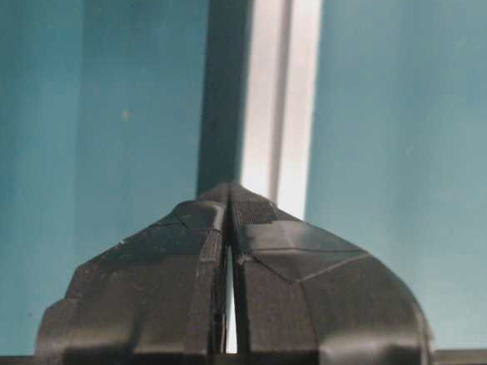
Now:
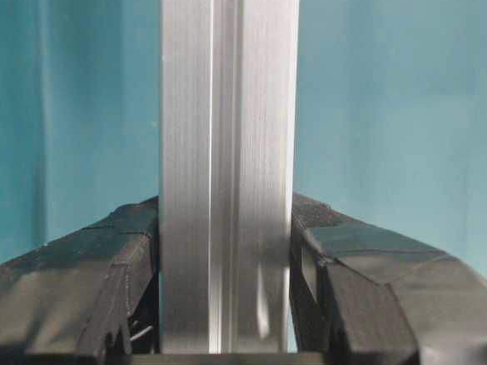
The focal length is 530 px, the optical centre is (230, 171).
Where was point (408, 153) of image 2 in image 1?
[473, 160]
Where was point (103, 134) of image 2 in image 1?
[27, 105]
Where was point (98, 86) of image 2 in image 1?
[22, 32]
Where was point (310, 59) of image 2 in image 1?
[341, 12]
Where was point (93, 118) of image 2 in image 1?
[13, 81]
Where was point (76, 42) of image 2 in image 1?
out of view
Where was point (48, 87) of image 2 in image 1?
out of view
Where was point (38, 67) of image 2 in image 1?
out of view
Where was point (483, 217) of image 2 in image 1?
out of view
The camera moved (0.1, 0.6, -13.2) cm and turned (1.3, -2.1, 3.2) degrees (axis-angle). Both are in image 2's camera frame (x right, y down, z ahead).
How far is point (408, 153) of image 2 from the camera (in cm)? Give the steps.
Match in image 1: (473, 160)
Lens distortion: small
Without the rotation = (473, 160) rotated by (-1.3, 2.1, -3.2) degrees = (496, 158)
Parallax in x = 496 - 408 = 88 px
Pixels from centre = 496 - 230 = 266 px
Depth = (focal length * move right - pixels from centre * move ahead) / parallax = (530 * 0.1 - 266 * (-13.2)) / 88 = (53 - (-3511.2)) / 88 = 3564.2 / 88 = 40.5 cm
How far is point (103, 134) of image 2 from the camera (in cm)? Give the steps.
Match in image 1: (27, 105)
Lens distortion: small
Without the rotation = (27, 105) rotated by (-1.3, 2.1, -3.2) degrees = (46, 129)
Parallax in x = 46 - 103 = -57 px
Pixels from centre = 46 - 230 = -184 px
Depth = (focal length * move right - pixels from centre * move ahead) / parallax = (530 * 0.1 - (-184) * (-13.2)) / (-57) = (53 - 2428.8) / (-57) = -2375.8 / (-57) = 41.7 cm
